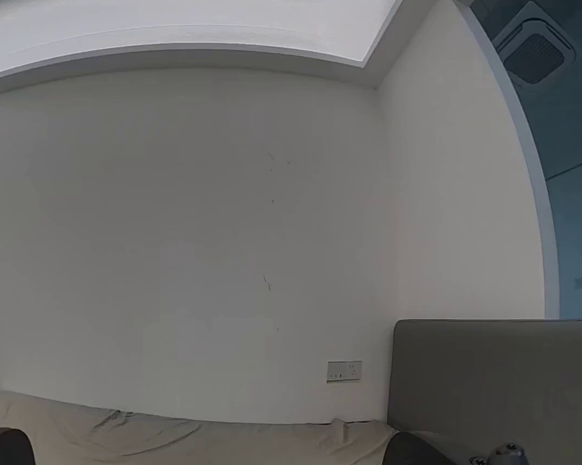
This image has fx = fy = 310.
Q: i need the depth for the spot at column 270, row 255
(Unit: centimetres)
A: 140.7 cm
Q: i need the depth for the spot at column 350, row 440
(Unit: centimetres)
A: 105.9 cm
Q: i need the depth for the spot at column 31, row 388
(Unit: centimetres)
A: 96.6 cm
Q: i need the depth for the spot at column 457, row 171
(Unit: centimetres)
A: 117.1 cm
